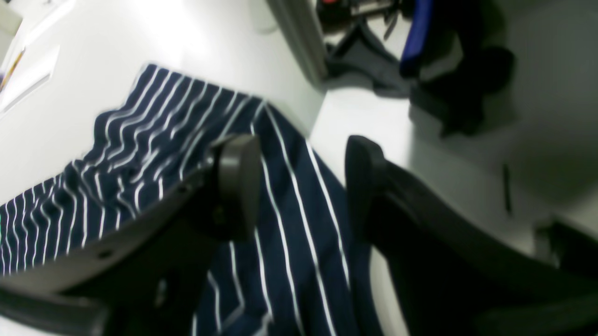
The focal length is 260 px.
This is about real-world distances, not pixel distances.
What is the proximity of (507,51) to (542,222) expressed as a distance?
15.2 centimetres

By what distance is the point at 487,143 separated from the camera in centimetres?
21.2

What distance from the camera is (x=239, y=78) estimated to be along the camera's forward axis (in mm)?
320

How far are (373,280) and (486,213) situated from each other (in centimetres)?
10.2

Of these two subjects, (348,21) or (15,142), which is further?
(15,142)

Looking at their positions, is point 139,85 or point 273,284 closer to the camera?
point 273,284

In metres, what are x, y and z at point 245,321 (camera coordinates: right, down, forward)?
(-0.048, 0.134, 0.223)

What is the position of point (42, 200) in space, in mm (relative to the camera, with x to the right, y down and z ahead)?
(-371, 46, 364)

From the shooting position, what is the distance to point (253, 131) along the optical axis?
287 millimetres

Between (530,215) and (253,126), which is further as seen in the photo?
(253,126)

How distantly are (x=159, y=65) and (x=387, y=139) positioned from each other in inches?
13.60

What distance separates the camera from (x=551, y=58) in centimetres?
21.8

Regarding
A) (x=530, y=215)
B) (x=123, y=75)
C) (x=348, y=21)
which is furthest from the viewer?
(x=123, y=75)

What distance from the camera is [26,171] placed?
1.309 feet

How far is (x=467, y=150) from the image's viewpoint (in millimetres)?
216

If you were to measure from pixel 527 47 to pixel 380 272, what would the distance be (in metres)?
0.238

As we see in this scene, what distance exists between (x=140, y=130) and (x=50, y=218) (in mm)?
176

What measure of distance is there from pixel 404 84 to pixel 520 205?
0.133 metres

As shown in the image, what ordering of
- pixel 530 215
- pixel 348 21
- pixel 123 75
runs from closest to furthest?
pixel 530 215, pixel 348 21, pixel 123 75

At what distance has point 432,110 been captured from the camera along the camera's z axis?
0.226 metres

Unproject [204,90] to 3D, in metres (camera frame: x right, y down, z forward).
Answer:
(-0.123, -0.101, 0.330)

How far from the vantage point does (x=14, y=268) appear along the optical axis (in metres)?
0.339

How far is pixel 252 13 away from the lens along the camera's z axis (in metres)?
0.351
